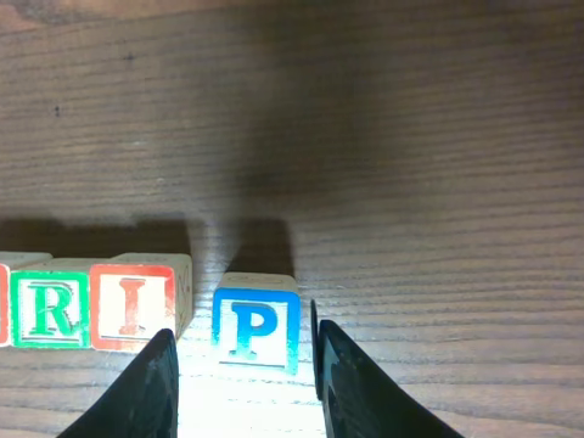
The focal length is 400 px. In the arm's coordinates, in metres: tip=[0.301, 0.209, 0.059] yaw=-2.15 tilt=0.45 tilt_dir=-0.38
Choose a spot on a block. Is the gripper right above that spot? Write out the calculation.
Block: at (257, 304)
Going straight down, the gripper lands at: (248, 323)
Gap right in the picture ≈ 0.003 m
Gap up in the picture ≈ 0.007 m
Picture right, in the arm's axes = (cos(yaw), sin(yaw)) = (cos(-2.15), sin(-2.15)) = (-0.547, -0.837)
Picture up, in the arm's axes = (-sin(yaw), cos(yaw)) = (0.837, -0.547)
Move = gap right × picture right + gap up × picture up = 0.003 × (-0.547, -0.837) + 0.007 × (0.837, -0.547) = (0.004, -0.006) m
Goal = tip + move = (0.301, 0.209) + (0.004, -0.006) = (0.305, 0.203) m
Length of the move = √(0.004² + (-0.006)²) = 0.007 m
Lined up (within 0.02 m)? 0.007 < 0.02, so yes
